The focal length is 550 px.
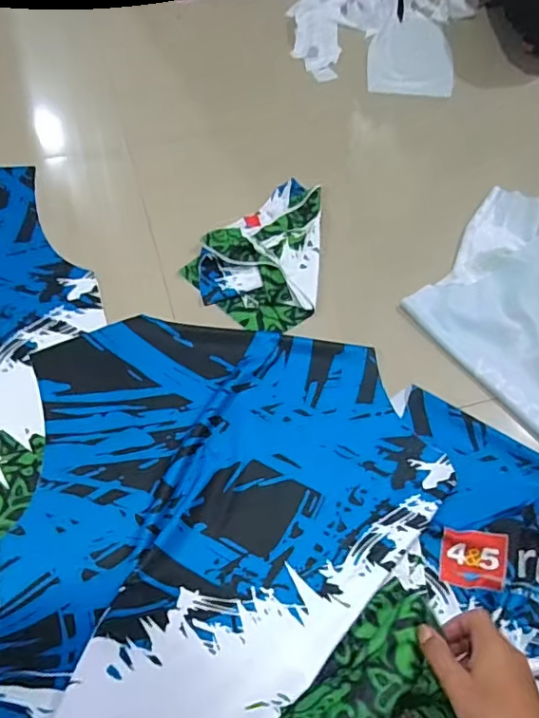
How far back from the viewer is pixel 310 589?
1.928ft

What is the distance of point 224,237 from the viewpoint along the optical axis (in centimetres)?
81.3

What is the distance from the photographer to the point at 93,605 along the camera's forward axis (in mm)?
554

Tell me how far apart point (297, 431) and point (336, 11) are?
88.7 centimetres

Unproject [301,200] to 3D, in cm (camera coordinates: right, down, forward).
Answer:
(5.1, -24.9, 87.6)

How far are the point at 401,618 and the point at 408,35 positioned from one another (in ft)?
3.486

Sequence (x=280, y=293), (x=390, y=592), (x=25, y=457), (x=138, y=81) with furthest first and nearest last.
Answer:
(x=138, y=81)
(x=280, y=293)
(x=25, y=457)
(x=390, y=592)

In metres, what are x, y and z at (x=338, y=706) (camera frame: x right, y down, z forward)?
(0.064, 0.320, 0.485)

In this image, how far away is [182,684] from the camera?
48.6cm

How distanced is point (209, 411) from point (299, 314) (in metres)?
0.197

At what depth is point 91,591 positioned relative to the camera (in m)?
0.568

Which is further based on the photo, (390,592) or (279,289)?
(279,289)

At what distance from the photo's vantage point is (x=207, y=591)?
1.887 ft

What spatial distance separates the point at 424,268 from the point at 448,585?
478 mm

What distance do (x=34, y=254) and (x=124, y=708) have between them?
2.019ft

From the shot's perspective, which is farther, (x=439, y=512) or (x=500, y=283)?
(x=500, y=283)

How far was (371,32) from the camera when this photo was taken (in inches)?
43.04

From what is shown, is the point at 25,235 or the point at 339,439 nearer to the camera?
the point at 339,439

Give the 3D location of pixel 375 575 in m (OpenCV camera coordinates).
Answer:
(0.119, 0.241, 0.595)

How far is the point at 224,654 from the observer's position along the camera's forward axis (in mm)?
527

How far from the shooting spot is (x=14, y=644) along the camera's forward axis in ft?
1.670

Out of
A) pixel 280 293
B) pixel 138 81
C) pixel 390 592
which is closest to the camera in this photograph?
pixel 390 592

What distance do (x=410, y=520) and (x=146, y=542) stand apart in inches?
11.95
